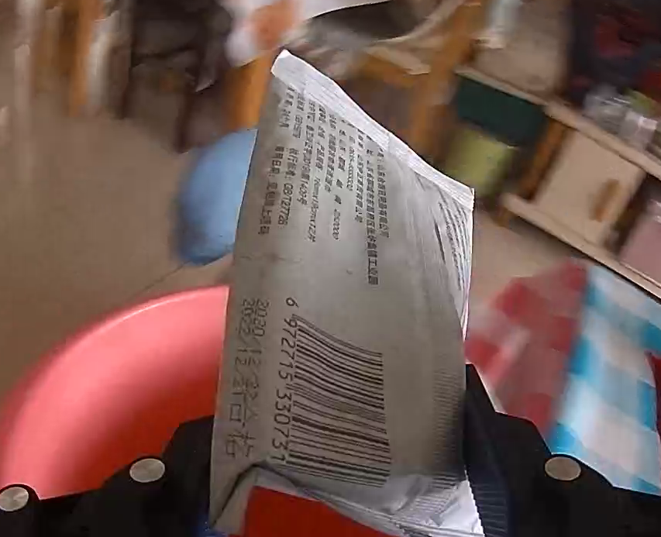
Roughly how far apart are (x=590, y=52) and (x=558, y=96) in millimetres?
181

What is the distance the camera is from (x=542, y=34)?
1.272 metres

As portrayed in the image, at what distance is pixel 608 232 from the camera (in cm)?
127.8

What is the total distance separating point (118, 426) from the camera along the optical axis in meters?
0.212

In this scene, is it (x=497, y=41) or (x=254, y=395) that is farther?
(x=497, y=41)

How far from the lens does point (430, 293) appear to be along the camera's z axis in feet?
0.417

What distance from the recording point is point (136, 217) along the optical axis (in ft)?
3.601

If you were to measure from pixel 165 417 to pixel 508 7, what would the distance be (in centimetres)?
130.2

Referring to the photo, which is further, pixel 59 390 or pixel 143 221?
pixel 143 221

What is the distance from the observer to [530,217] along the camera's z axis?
4.559 feet

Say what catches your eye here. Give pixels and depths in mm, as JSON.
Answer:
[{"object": "silver barcoded wrapper", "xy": [344, 304], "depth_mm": 112}, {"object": "pink basin", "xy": [111, 389], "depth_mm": 207}]

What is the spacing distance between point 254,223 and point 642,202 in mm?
1480

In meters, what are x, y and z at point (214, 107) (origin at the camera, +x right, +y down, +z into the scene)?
(-0.346, -0.470, 1.321)

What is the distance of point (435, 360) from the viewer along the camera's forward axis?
11.5 cm

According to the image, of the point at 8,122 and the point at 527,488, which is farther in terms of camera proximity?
the point at 8,122

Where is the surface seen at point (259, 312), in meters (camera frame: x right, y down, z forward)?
(-0.015, 0.009, 0.099)

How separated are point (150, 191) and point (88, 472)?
3.620ft

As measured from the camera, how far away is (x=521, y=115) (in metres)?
1.344
